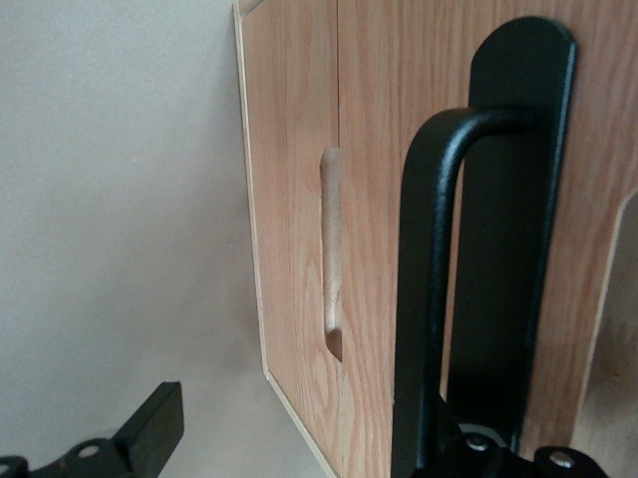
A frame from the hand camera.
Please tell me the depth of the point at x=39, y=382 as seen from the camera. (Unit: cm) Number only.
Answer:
30.5
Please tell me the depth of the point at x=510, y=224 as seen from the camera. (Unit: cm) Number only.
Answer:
11.2
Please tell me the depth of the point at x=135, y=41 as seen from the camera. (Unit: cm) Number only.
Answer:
27.8
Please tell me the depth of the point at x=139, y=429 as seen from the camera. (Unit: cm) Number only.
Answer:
11.2
